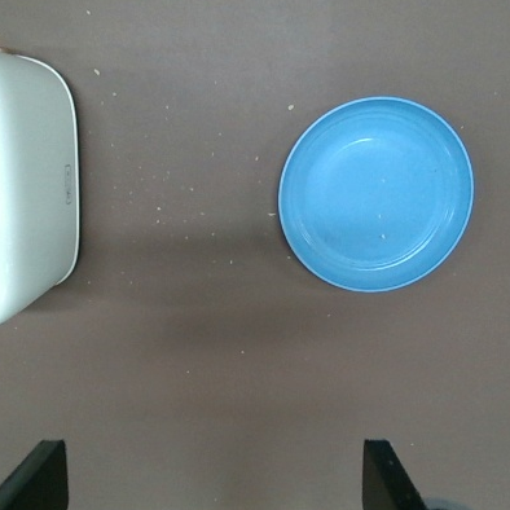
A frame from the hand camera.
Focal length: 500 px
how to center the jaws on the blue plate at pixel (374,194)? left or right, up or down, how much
right 14.1 centimeters; up 9.9 centimeters
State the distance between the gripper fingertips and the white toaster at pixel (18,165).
30.0 centimeters
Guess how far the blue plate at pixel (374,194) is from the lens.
52.3 centimeters
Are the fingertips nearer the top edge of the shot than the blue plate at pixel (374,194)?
no
